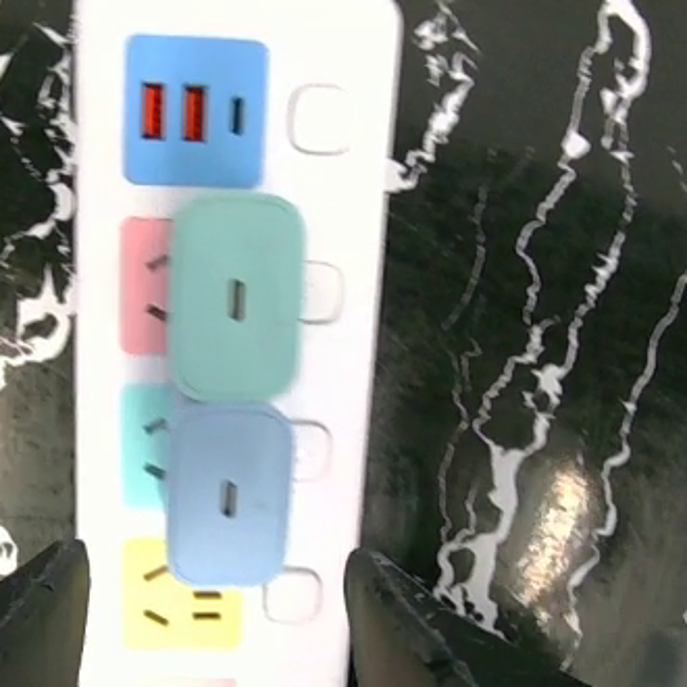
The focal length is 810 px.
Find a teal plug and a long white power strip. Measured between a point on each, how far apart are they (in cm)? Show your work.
Teal plug: pixel (236, 244), depth ≈ 16.3 cm
Long white power strip: pixel (236, 103), depth ≈ 19.6 cm
Gap across the image ≈ 4.3 cm
Depth gap = 19.6 - 16.3 = 3.3 cm
Distance = √(gap across the image² + depth gap²) = √(4.3² + 3.3²) = 5.4 cm
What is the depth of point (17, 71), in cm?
21.7
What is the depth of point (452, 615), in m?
0.108
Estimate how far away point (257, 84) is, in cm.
19.5
